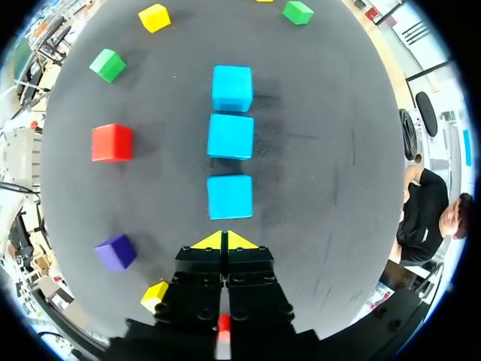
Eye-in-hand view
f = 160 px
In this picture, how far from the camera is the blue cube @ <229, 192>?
That's 4.3 in.

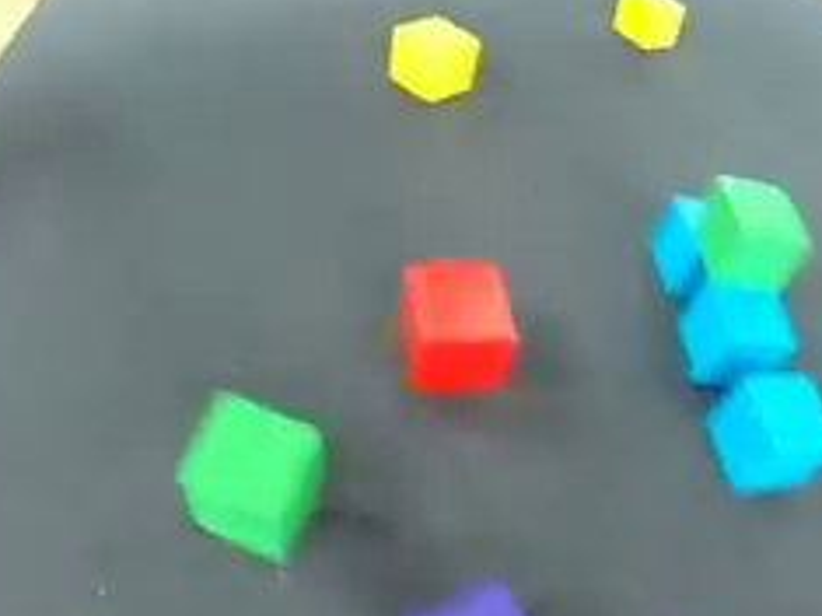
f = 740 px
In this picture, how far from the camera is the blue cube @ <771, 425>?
That's 8.6 in.

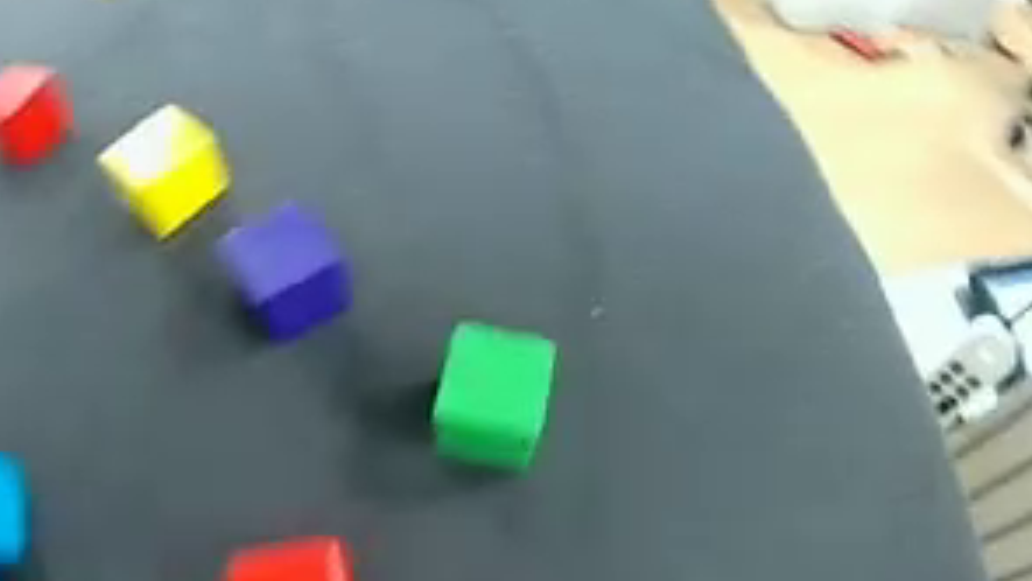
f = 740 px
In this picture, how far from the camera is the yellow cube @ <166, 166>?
That's 9.8 in.

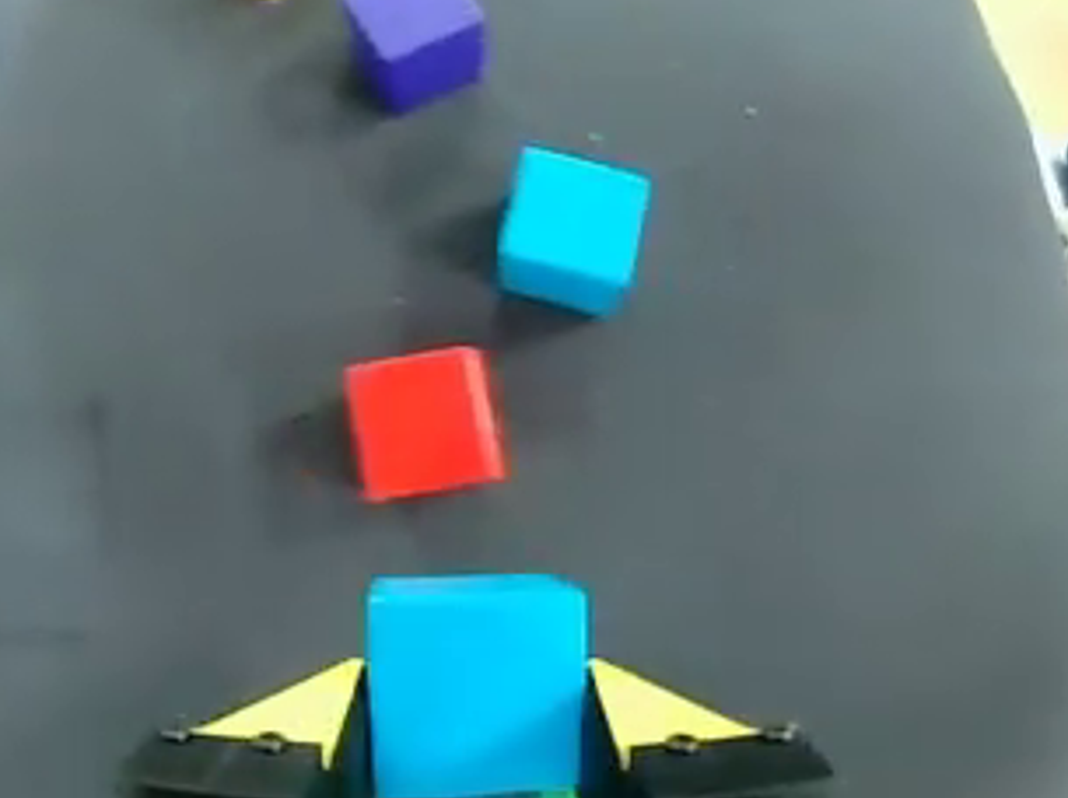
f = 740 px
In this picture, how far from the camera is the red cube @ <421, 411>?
That's 6.5 in.

